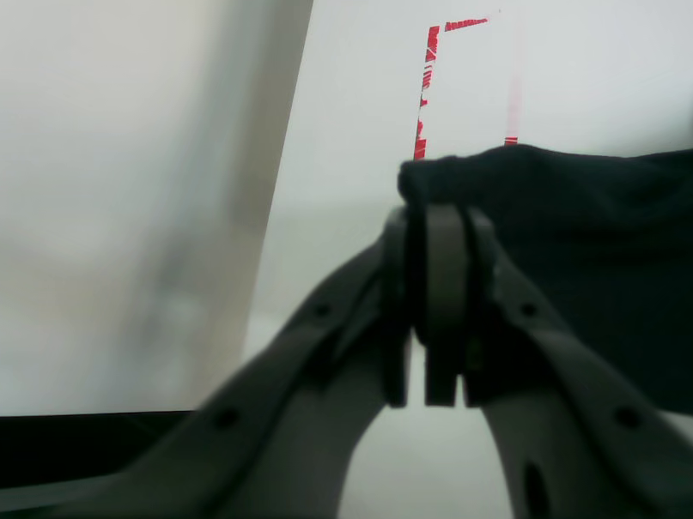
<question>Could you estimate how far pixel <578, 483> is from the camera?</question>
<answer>5.9 centimetres</answer>
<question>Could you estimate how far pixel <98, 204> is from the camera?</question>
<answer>53.1 centimetres</answer>
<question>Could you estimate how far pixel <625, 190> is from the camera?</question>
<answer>24.4 centimetres</answer>
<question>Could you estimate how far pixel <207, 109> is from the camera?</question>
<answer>61.2 centimetres</answer>
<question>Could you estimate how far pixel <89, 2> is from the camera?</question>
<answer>50.3 centimetres</answer>
